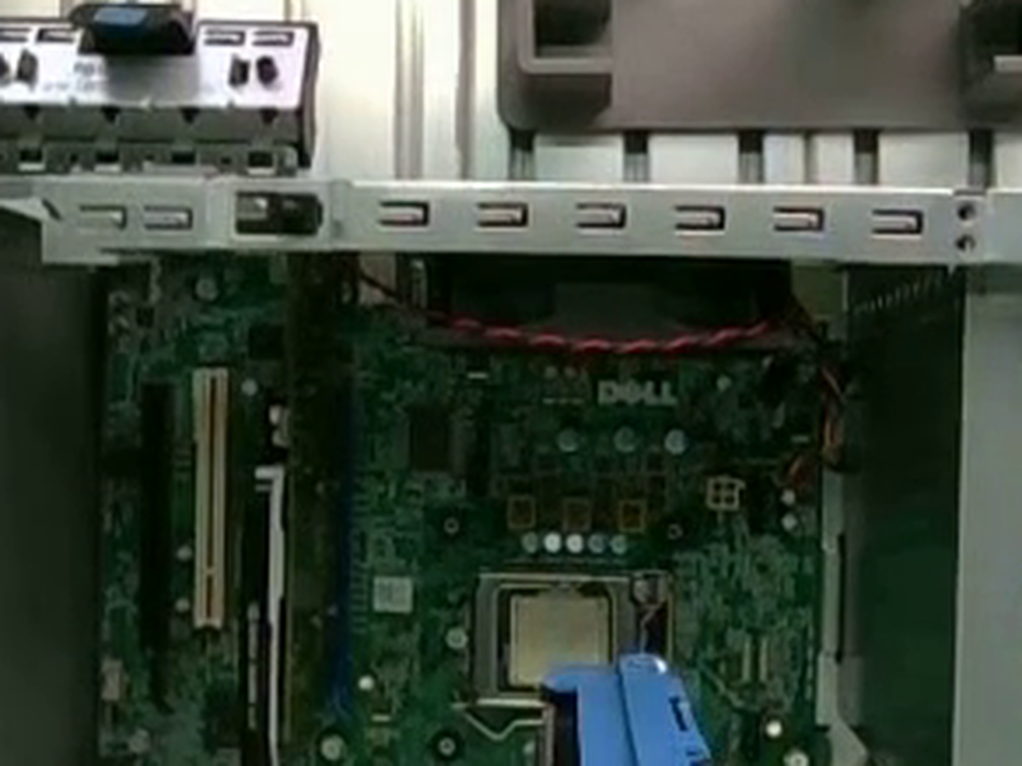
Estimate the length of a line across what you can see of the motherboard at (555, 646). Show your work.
Real size ≈ 24.4 cm
Opposite edges: (102, 631), (819, 655)
Size in pixels = √((819 − 102)² + (655 − 631)²) = 717 px
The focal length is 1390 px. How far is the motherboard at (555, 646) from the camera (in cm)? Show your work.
Distance = focal length × real size / size in pixels = 1390 × 24.4 / 717 = 47.3 cm
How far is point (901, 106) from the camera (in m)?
0.47
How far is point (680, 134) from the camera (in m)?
0.48
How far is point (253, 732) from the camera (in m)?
0.40
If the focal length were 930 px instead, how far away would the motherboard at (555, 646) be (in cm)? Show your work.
Distance = focal length × real size / size in pixels = 930 × 24.4 / 717 = 31.6 cm
